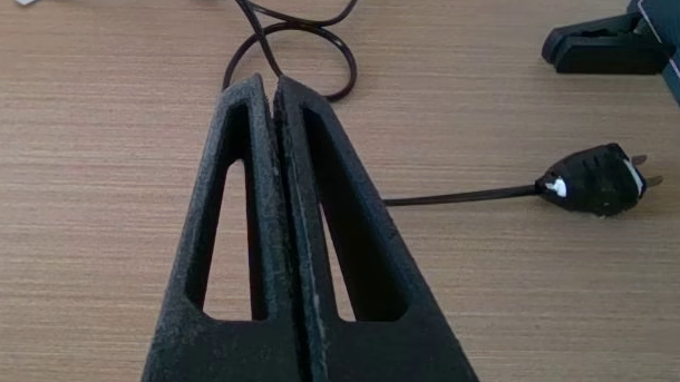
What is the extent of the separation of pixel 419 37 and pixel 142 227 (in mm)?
203

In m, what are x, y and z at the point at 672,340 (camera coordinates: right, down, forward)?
(0.136, 0.061, 0.334)

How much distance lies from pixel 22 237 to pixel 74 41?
13.2 cm

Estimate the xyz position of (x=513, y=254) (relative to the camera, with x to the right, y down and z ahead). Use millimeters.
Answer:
(76, 28, 346)

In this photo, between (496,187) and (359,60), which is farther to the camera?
(359,60)

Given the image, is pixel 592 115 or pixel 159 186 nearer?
pixel 159 186

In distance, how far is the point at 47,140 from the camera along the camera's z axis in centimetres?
33.9

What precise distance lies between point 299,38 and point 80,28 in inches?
4.98

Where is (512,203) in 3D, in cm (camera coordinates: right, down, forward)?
(8.0, 0.5, 36.4)

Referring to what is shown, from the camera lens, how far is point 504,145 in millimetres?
387

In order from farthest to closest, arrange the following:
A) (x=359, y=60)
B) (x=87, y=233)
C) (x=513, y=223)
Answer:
(x=359, y=60) > (x=513, y=223) > (x=87, y=233)

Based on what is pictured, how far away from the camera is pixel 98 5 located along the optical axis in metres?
0.404

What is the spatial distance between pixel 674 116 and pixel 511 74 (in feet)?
0.287

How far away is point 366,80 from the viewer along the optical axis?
39.9 centimetres

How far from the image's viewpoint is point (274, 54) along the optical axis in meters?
0.399

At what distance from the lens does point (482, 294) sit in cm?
33.1

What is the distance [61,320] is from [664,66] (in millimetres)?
352

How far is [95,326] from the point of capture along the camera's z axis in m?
0.286

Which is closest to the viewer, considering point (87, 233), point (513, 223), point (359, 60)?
point (87, 233)

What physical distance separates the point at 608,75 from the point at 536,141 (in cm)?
7.5

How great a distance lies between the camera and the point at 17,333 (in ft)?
0.914

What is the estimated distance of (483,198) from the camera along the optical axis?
0.361 meters
